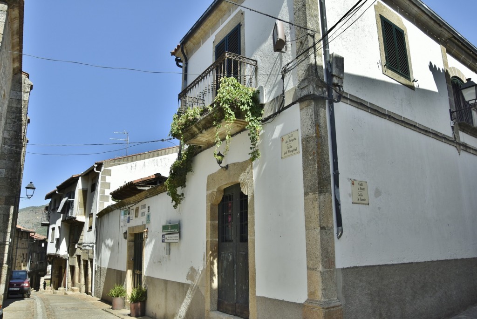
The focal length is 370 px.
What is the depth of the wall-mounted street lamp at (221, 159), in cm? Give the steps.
Edge pixels: (218, 151), (226, 170)
Physical span ≈ 38.9 cm
Apparent span = √((226 - 218)² + (170 - 151)²) = 21 px
Depth = focal length × physical span / apparent span = 370 × 38.9 / 21 = 685.4 cm
